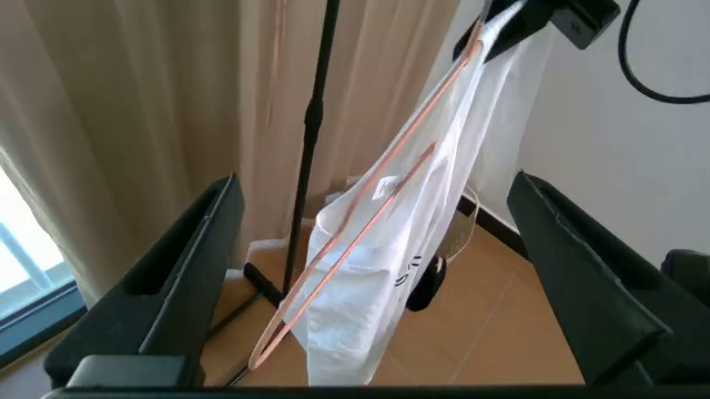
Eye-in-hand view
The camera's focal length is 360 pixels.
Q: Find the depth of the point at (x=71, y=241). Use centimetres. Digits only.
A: 67.8
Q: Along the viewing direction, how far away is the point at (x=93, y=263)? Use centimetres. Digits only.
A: 75.4
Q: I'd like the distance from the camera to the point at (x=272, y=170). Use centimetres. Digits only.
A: 108.9
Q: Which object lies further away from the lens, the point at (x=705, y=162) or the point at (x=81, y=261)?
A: point at (x=705, y=162)
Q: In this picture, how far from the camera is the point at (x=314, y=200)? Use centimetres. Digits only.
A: 140.3
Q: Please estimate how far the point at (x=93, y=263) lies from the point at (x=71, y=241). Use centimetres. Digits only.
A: 9.4
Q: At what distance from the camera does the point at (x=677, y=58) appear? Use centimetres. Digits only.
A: 101.2
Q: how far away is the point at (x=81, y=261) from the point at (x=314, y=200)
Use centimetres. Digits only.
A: 80.1
